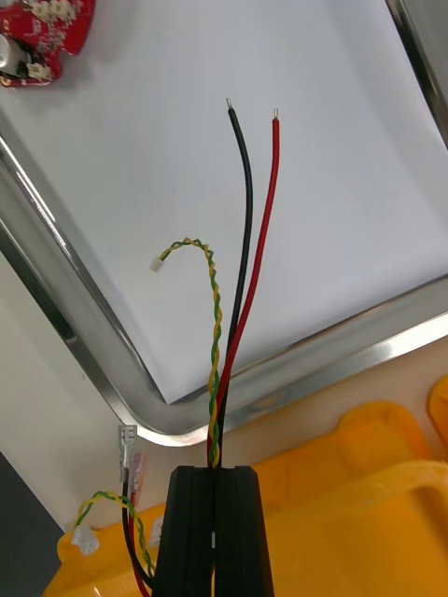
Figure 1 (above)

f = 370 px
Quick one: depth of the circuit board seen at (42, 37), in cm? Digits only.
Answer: 18.7
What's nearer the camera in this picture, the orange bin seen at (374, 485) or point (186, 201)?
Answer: orange bin seen at (374, 485)
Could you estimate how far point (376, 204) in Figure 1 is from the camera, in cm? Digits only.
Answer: 20.2
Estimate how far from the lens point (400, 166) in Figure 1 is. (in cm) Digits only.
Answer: 19.5
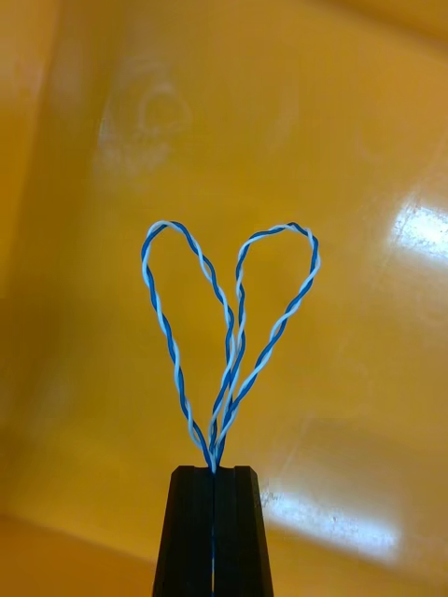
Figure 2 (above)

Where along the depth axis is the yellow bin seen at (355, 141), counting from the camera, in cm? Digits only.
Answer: 13.9
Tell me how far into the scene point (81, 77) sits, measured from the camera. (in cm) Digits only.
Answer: 13.9
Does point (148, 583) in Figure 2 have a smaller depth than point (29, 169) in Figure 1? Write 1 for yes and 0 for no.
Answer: 1
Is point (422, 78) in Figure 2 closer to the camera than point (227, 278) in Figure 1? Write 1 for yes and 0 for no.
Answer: 1
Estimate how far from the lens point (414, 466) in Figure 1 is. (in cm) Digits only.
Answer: 17.1
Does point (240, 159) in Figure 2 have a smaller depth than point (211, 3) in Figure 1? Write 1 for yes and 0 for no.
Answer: 1
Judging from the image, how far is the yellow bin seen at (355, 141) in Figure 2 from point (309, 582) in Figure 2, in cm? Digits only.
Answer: 21.8
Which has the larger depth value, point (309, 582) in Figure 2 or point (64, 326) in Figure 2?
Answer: point (309, 582) in Figure 2
